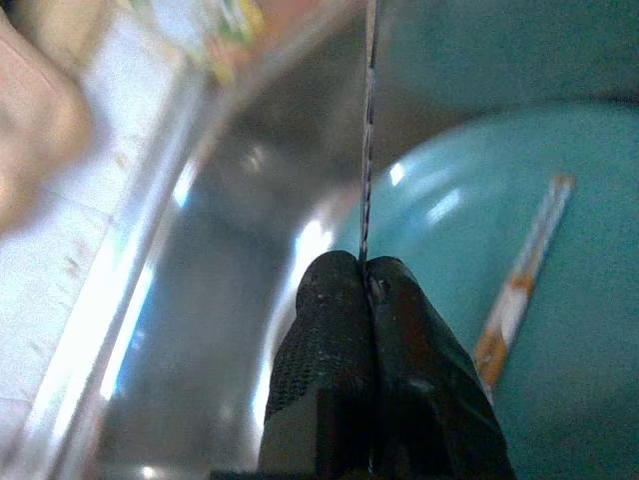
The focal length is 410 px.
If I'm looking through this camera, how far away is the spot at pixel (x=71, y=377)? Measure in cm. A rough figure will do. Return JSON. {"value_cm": 35}
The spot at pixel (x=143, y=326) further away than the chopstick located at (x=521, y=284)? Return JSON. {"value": true}
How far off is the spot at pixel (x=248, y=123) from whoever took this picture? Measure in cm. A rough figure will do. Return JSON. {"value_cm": 34}
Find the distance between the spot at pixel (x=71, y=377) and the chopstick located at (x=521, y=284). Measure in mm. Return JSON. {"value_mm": 366}
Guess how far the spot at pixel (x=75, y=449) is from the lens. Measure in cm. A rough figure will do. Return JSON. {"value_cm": 31}
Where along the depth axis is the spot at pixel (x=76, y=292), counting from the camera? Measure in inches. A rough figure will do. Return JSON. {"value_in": 15}
